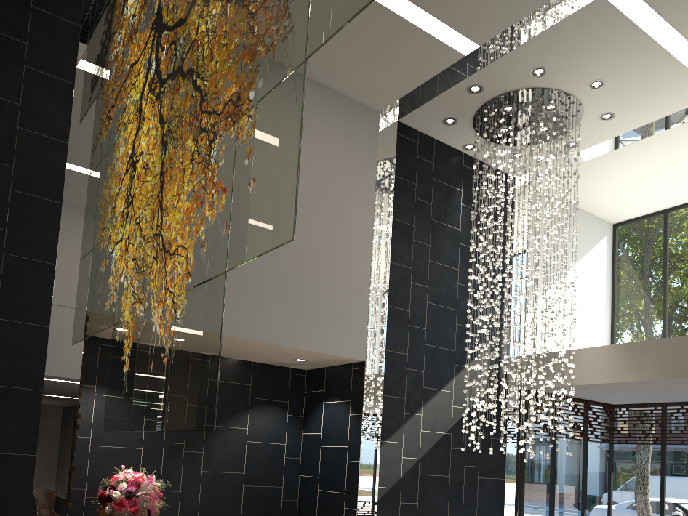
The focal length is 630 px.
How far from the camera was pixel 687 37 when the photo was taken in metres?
6.88

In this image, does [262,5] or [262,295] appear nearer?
[262,5]

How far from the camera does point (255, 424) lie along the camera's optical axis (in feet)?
25.5

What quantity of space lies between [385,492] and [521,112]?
484 cm

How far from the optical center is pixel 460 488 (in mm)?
7899

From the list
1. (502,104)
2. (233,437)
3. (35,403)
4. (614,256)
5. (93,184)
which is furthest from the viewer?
(614,256)

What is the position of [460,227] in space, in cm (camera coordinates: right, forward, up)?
(158, 891, 39)

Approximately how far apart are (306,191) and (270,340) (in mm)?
1796

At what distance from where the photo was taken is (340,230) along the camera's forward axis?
7.63 meters

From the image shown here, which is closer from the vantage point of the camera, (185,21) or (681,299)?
(185,21)

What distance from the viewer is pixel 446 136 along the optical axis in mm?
8900

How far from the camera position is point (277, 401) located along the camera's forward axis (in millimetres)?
8040

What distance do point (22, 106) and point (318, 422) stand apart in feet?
15.3

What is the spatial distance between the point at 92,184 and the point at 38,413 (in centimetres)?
224

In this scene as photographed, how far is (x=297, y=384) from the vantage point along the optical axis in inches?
326

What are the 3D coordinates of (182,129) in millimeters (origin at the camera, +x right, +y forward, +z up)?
(-706, 2939, 548)

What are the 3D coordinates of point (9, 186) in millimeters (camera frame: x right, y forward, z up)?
(-2841, 5558, 589)

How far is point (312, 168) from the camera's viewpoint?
7.58m

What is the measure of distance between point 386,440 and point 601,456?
462 centimetres

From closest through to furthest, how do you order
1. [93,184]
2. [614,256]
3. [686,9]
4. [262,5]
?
1. [262,5]
2. [93,184]
3. [686,9]
4. [614,256]

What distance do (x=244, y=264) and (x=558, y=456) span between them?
581 cm

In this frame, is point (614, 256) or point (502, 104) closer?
point (502, 104)

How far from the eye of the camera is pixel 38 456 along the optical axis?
5084mm
